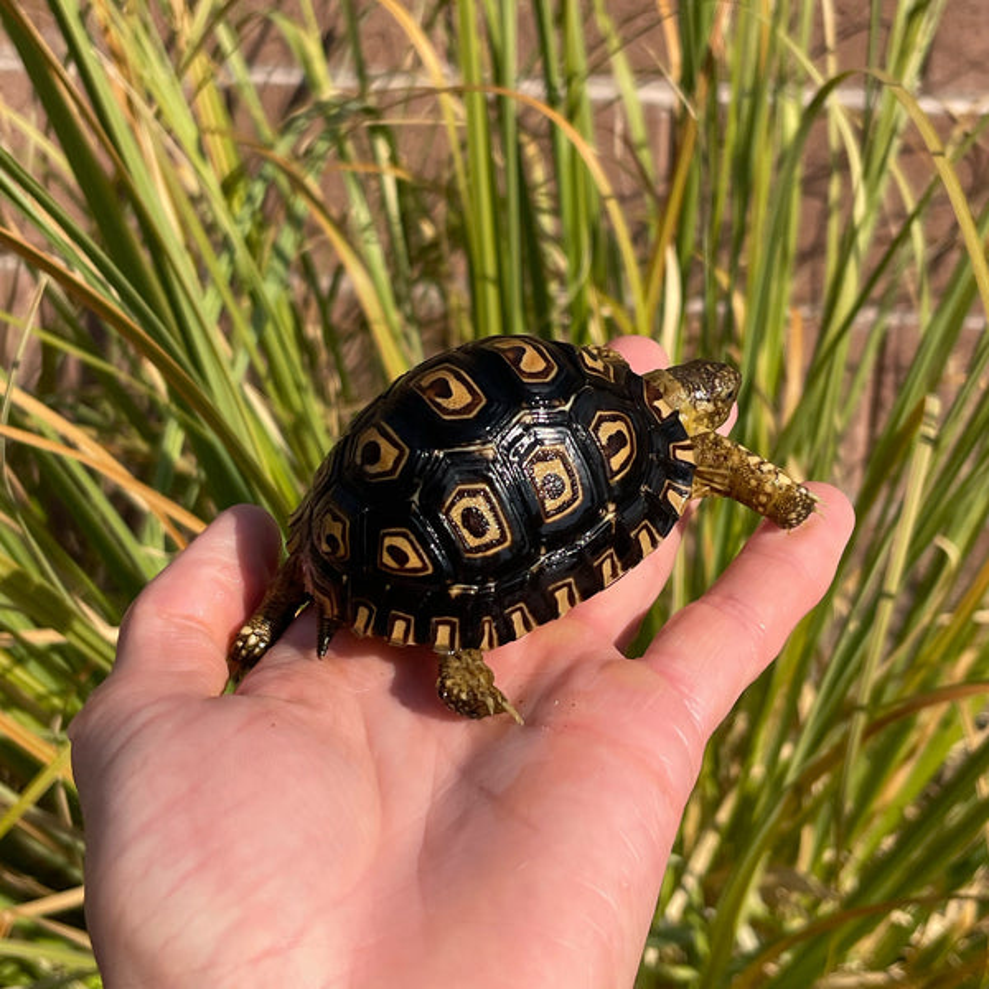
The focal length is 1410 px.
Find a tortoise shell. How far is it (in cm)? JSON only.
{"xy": [490, 495], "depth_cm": 20.5}
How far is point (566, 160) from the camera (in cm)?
23.3
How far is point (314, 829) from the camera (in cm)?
17.6
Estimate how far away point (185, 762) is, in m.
0.174
